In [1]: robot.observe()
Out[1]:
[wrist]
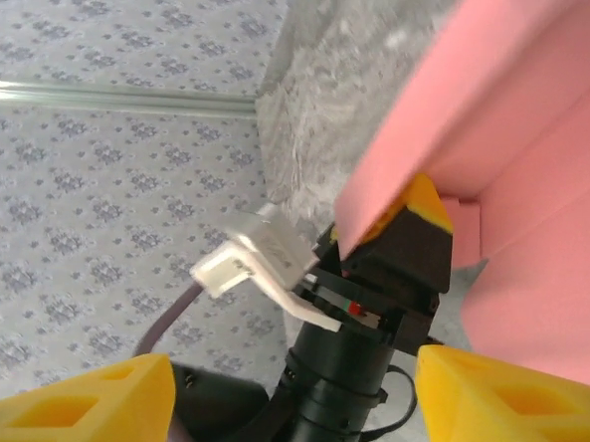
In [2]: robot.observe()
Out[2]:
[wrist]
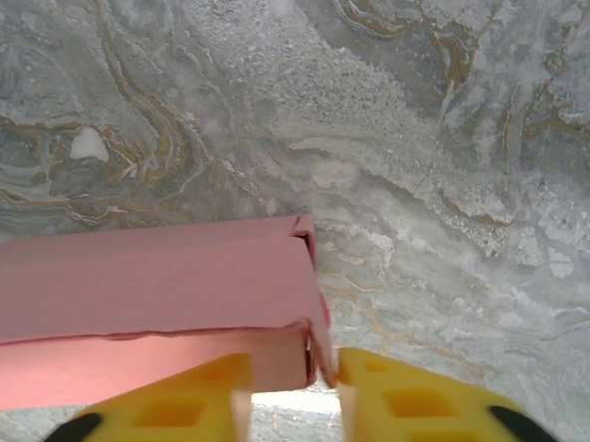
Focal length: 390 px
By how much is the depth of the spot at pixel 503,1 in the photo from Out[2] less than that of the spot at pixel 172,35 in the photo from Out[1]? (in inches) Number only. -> 18.5
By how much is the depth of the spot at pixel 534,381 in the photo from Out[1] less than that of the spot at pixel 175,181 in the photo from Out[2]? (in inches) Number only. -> 5.3
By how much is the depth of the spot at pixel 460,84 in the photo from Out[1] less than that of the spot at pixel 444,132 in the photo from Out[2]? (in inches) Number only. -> 2.6
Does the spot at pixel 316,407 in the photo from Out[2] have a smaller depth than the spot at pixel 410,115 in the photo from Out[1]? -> Nope
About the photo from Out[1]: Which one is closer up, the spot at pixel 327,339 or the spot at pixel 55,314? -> spot at pixel 327,339
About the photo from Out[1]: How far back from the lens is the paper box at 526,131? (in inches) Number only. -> 8.3
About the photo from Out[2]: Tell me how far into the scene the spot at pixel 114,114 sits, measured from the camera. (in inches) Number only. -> 8.2
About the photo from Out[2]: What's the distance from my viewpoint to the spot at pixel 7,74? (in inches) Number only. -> 8.2
